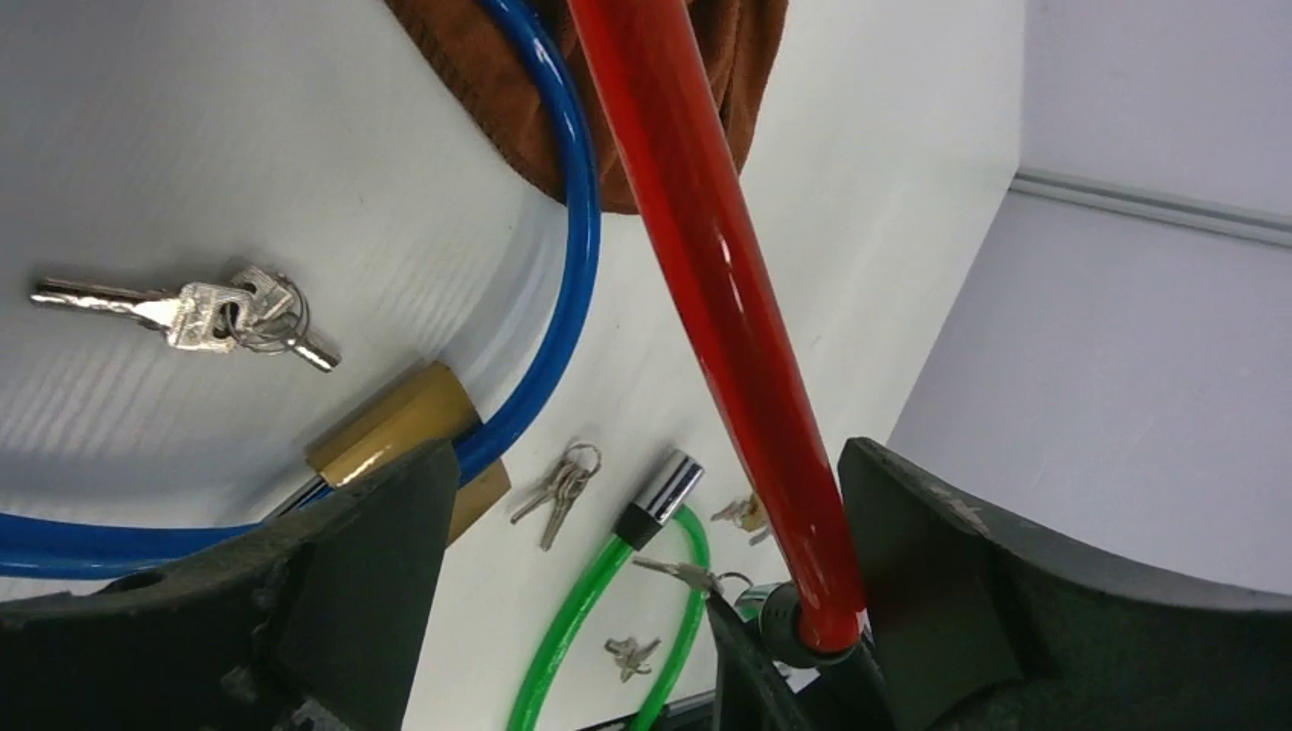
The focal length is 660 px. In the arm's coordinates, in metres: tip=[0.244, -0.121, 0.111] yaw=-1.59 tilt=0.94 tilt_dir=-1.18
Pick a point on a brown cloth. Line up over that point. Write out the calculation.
Brown cloth: pixel (526, 140)
Spot straight below the gripper: (388, 320)
Offset right in the image ≈ 0.056 m
Offset up in the image ≈ 0.046 m
Image right, in the arm's axes = (cos(yaw), sin(yaw)) = (cos(-1.59), sin(-1.59)) = (-0.019, -1.000)
Image up, in the arm's axes = (-sin(yaw), cos(yaw)) = (1.000, -0.019)
Move = offset right × image right + offset up × image up = 0.056 × (-0.019, -1.000) + 0.046 × (1.000, -0.019) = (0.045, -0.057) m
Target = tip + move = (0.244, -0.121) + (0.045, -0.057) = (0.289, -0.178) m
Length of the move = √(0.045² + (-0.057)²) = 0.073 m
Lined up to begin with (within 0.02 m)? 0.073 ≥ 0.02, so no
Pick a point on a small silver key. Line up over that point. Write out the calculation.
Small silver key: pixel (182, 312)
Spot straight below the gripper: (388, 320)
Offset right in the image ≈ -0.051 m
Offset up in the image ≈ 0.025 m
Image right, in the arm's axes = (cos(yaw), sin(yaw)) = (cos(-1.59), sin(-1.59)) = (-0.019, -1.000)
Image up, in the arm's axes = (-sin(yaw), cos(yaw)) = (1.000, -0.019)
Move = offset right × image right + offset up × image up = -0.051 × (-0.019, -1.000) + 0.025 × (1.000, -0.019) = (0.026, 0.051) m
Target = tip + move = (0.244, -0.121) + (0.026, 0.051) = (0.270, -0.070) m
Length of the move = √(0.026² + 0.051²) = 0.057 m
Lined up to begin with (within 0.02 m)? 0.057 ≥ 0.02, so no
